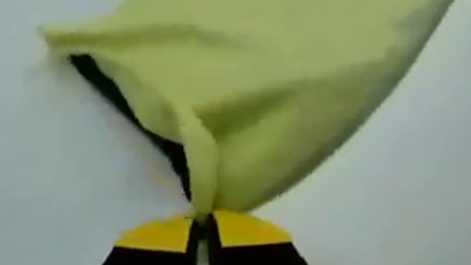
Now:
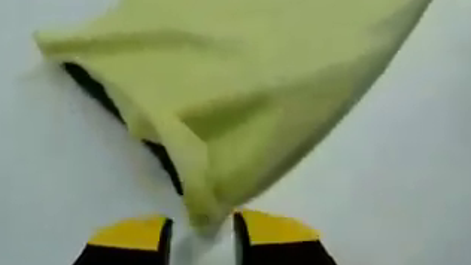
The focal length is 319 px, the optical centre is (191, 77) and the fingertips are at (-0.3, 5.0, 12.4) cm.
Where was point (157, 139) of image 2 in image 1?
[172, 136]
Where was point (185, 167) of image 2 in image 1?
[198, 166]
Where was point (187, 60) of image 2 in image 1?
[201, 55]
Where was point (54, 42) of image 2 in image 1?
[61, 35]
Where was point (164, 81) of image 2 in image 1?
[179, 76]
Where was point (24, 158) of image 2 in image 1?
[29, 155]
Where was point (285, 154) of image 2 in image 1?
[306, 153]
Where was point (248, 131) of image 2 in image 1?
[262, 129]
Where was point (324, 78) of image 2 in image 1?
[341, 76]
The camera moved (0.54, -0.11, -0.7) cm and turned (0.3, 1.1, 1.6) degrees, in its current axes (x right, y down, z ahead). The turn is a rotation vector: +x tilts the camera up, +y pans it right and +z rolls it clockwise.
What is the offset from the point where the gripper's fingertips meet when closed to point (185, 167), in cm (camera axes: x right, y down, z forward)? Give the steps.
In image 1: (198, 166)
Lens distortion: too large to triangulate
Depth ≈ 13.5 cm
Right of the camera = (x - centre x) × depth / focal length = (185 - 191) × 13.5 / 319 = -0.3 cm
Down from the camera = (y - centre y) × depth / focal length = (167 - 77) × 13.5 / 319 = 3.8 cm
Offset = (right, down, depth) - fingertips = (-0.3, 3.8, 13.5) - (-0.3, 5.0, 12.4) = (0.0, -1.2, 1.1) cm
Between the fingers? maybe
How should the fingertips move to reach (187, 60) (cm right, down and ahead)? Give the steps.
In image 1: (201, 55)
Lens distortion: small
Without the rotation = (201, 55) rotated by (-0.3, -1.1, -1.6) degrees = (194, 57)
Disparity in x = 194 - 187 = 7 px, too small to triangulate
Depth ≈ 19.2 cm
Right of the camera = (x - centre x) × depth / focal length = (187 - 191) × 19.2 / 319 = -0.2 cm
Down from the camera = (y - centre y) × depth / focal length = (60 - 77) × 19.2 / 319 = -1.0 cm
Offset = (right, down, depth) - fingertips = (-0.2, -1.0, 19.2) - (-0.3, 5.0, 12.4) = (0.1, -6.0, 6.8) cm
Between the fingers? no
